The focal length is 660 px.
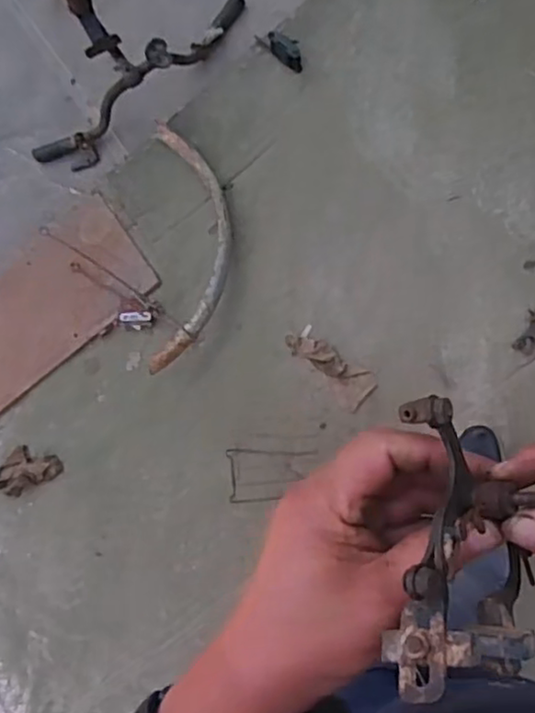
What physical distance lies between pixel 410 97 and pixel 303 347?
0.52 m

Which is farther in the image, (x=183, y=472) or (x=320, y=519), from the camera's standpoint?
(x=183, y=472)

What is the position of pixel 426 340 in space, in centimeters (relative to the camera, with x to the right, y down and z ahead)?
(30.3, -3.0, 124.6)

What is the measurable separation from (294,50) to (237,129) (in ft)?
0.62

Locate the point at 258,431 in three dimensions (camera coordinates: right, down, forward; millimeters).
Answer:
(-16, 148, 1298)

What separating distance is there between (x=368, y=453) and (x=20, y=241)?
4.453 ft

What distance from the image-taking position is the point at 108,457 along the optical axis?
1.39 m

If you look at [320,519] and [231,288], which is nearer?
[320,519]

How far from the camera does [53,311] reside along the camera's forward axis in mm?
1447

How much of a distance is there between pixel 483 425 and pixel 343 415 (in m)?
0.26

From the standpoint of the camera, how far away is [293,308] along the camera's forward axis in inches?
52.52

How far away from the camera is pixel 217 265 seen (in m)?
1.33

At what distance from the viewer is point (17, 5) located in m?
1.51

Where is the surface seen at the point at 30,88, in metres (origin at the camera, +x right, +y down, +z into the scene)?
(-0.503, -0.569, 1.524)

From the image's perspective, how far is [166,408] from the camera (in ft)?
4.50

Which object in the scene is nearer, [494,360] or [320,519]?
[320,519]

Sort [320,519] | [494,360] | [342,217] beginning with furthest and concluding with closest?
1. [342,217]
2. [494,360]
3. [320,519]

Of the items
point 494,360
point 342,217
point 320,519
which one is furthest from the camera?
point 342,217

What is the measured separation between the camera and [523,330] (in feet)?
3.91

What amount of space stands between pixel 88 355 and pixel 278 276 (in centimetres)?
43.7

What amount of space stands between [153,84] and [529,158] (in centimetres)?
76.1

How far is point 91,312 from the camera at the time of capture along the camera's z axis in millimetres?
1434

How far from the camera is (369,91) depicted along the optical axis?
133.6 cm
